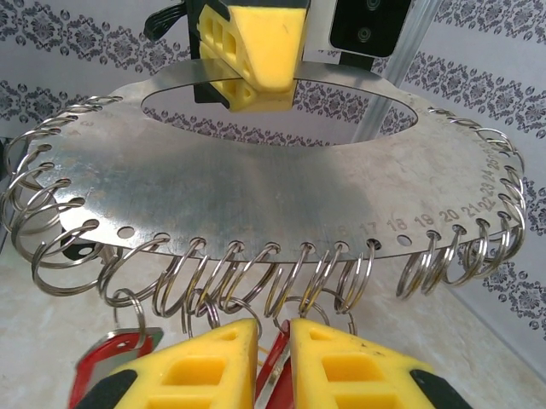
is the point at (67, 87) behind the point at (213, 184) depth-wise
Yes
How far is the point at (502, 140) from where the picture was taken? Answer in inches. Roughly is fine. Tell me briefly.
5 inches or so.
the depth at the point at (255, 196)? Answer in inches. Roughly is fine. Tell me briefly.
I'd estimate 4 inches.
Give me the depth of the point at (489, 289). Answer in inches. Roughly is fine. Tell me briefly.
The depth is 24 inches.
Depth-wise, the point at (305, 73) or the point at (136, 190): which comes first? Tell me briefly.
The point at (136, 190) is closest.
Next, the distance between the point at (489, 289) and the point at (67, 87). Answer in inches. Roughly is fine. Tell me briefly.
They're about 34 inches apart.
